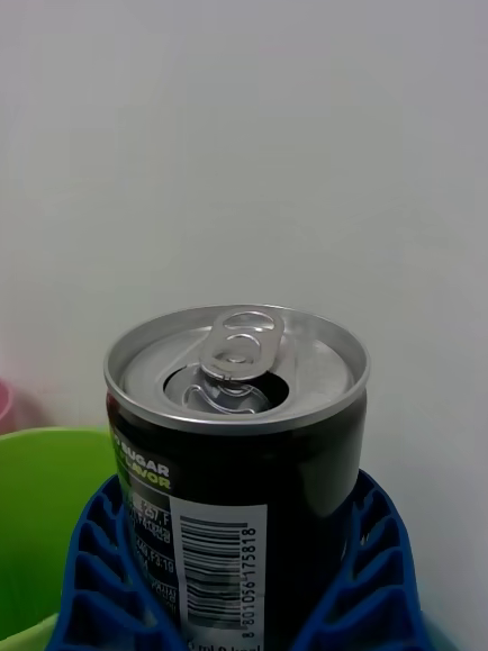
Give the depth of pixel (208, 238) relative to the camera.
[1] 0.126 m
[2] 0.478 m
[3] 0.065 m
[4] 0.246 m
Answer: 4
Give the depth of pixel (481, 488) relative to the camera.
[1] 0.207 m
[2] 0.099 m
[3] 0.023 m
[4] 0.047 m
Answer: 1
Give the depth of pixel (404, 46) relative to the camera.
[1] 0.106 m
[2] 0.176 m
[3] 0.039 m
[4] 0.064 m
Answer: 2
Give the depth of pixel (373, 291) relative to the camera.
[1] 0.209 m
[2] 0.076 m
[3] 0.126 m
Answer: 1
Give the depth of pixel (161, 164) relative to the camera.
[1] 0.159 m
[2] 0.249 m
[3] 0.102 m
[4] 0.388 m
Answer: 2
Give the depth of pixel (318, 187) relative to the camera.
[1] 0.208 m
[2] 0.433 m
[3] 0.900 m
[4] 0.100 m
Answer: 1
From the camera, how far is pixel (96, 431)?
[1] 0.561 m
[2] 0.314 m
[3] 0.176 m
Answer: 2
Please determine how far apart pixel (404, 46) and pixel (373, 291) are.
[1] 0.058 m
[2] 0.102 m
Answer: 2
